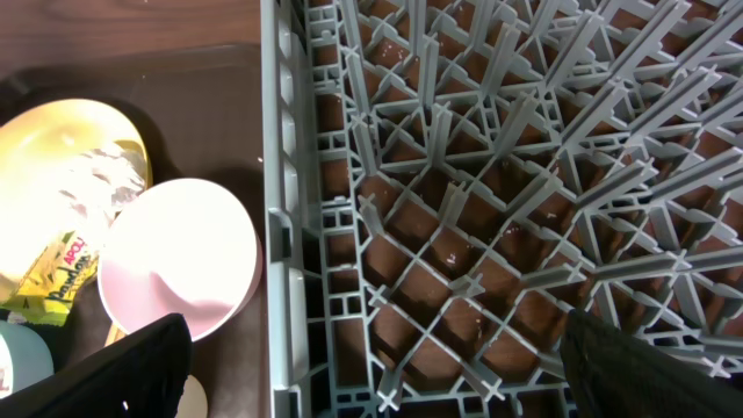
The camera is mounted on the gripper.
What's the sideways correction so the jaws line up with the pinkish bowl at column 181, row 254? Answer in m. Reply in plain English. The left/right gap between the gripper fingers and the pinkish bowl measures 0.15 m to the left.
How far in front of the tool tip does the pinkish bowl sit along the tool axis, ignoring sideways offset? Answer in m. Reply in plain English. Measured along the approach axis, the fingertips are short of the pinkish bowl by 0.19 m.
